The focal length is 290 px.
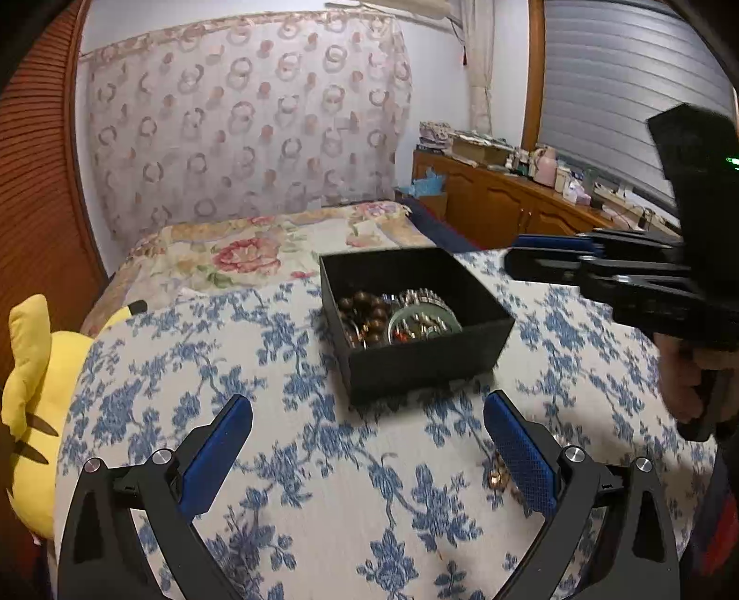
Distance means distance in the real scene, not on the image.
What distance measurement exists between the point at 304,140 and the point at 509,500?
2099 millimetres

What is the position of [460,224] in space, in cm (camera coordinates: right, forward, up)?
(61.7, 184.0, 51.8)

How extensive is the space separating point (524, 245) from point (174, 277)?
101.3 cm

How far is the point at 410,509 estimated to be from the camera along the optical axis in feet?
0.445

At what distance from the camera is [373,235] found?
114.7 centimetres

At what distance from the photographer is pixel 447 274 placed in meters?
0.287

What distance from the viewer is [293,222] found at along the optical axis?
4.054 feet

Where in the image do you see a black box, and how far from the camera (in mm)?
(416, 361), 188 mm

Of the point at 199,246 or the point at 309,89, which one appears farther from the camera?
the point at 309,89

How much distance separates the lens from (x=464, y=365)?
211mm

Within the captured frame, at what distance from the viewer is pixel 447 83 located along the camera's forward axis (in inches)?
71.83

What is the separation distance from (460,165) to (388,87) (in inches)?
32.18

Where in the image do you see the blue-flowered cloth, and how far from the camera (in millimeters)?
[323,487], 146 millimeters

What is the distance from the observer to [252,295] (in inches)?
11.92

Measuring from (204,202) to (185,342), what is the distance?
1.860 metres

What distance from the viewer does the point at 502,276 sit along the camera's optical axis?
0.371 m

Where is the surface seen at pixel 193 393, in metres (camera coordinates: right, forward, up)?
(-0.143, 0.192, -0.074)

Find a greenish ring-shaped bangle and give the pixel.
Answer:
(426, 319)

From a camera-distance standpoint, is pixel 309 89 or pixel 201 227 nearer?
pixel 201 227

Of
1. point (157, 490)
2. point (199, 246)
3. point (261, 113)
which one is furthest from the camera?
point (261, 113)
